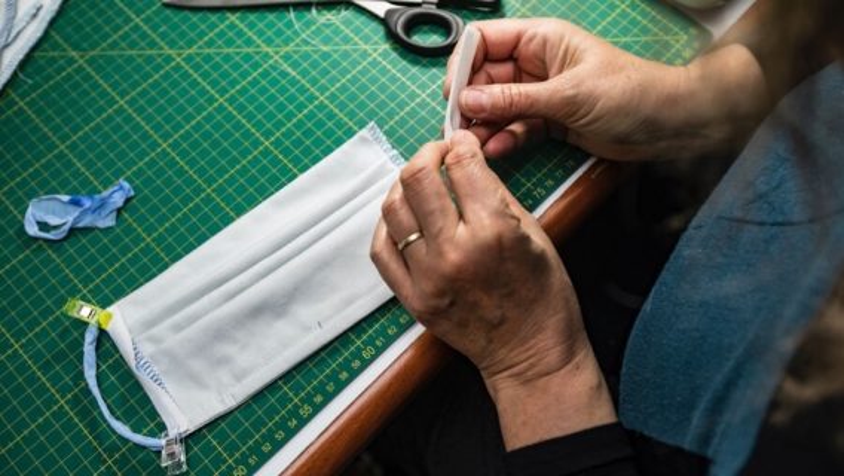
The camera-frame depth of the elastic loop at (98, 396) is 48.8 cm.
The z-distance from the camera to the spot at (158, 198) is 54.2 cm.
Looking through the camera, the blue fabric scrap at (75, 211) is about 53.6 cm away.
